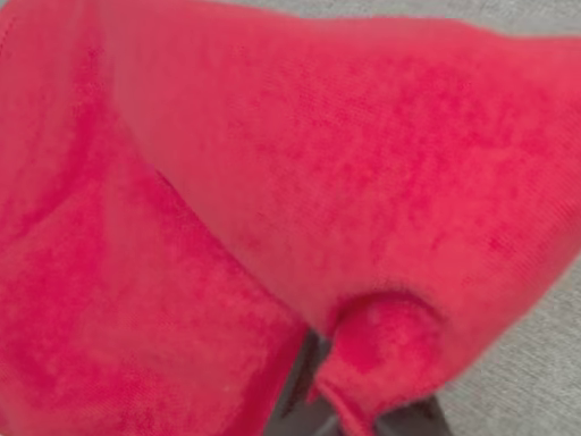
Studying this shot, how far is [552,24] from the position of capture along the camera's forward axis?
0.676 ft

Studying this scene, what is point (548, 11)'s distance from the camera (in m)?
0.209

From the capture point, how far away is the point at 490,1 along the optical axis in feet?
0.707

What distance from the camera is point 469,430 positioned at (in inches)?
6.20

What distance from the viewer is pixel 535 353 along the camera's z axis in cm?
16.1

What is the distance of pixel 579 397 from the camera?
154 millimetres
